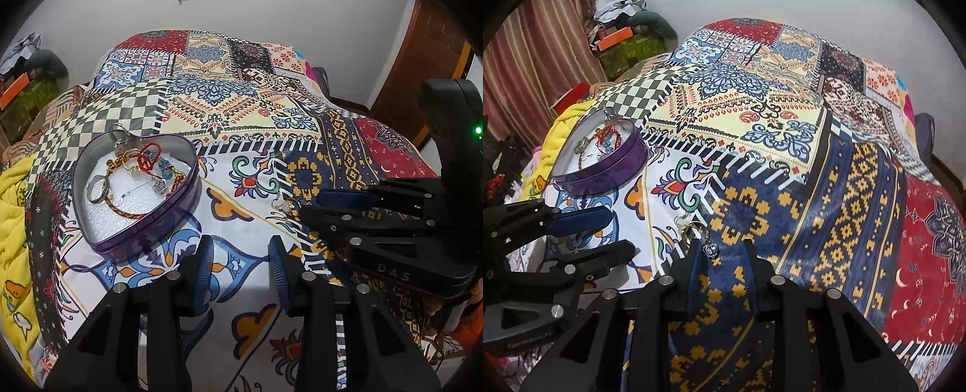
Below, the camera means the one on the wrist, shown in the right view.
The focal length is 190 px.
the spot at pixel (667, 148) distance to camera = 16cm
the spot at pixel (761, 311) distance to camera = 6cm
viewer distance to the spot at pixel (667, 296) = 7cm
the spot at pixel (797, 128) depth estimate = 13cm
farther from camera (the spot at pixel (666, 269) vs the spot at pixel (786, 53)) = the spot at pixel (786, 53)
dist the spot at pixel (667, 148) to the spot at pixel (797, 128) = 12cm
